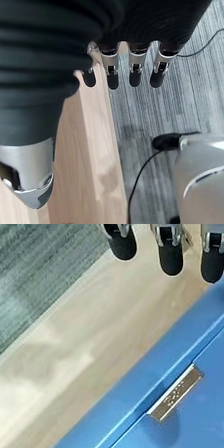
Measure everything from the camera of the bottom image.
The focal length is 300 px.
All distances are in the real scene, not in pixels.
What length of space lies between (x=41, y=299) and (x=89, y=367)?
0.149 meters

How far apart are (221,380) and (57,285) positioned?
0.503 meters

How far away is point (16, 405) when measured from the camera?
58.6 cm

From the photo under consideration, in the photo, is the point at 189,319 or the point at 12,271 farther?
the point at 12,271

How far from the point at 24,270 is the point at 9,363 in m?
0.163

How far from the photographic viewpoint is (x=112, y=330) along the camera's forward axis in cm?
57.0

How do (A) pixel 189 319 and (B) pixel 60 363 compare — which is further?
(B) pixel 60 363

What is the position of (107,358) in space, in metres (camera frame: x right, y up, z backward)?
(-0.007, -0.043, -0.584)

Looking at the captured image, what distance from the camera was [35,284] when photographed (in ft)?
1.967

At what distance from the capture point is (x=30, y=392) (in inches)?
22.97

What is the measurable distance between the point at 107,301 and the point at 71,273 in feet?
0.308

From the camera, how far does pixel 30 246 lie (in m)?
0.584

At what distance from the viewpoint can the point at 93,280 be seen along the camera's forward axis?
1.776ft

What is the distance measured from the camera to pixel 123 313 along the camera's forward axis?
563 millimetres

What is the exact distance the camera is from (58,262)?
23.34 inches

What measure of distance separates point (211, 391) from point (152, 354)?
0.043m

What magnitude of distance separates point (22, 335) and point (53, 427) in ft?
0.599

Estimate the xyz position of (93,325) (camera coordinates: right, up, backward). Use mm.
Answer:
(-29, 17, -563)

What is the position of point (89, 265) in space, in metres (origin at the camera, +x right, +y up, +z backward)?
(-0.036, 0.129, -0.599)

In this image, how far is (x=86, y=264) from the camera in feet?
1.963
